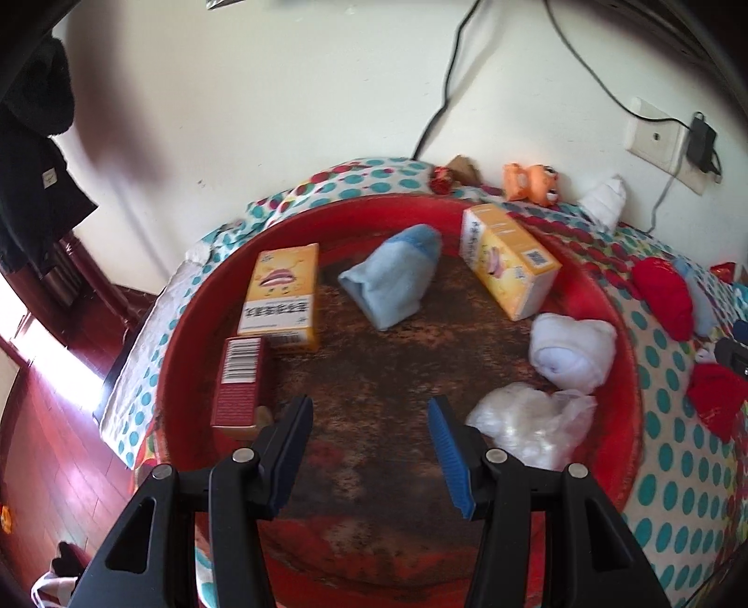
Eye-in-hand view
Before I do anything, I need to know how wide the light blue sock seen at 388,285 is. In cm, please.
I'd put it at 4.7 centimetres.
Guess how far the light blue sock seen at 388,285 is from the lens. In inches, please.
About 7.4 inches.
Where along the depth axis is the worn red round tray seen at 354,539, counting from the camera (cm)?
Roughly 12.3 centimetres from the viewpoint.
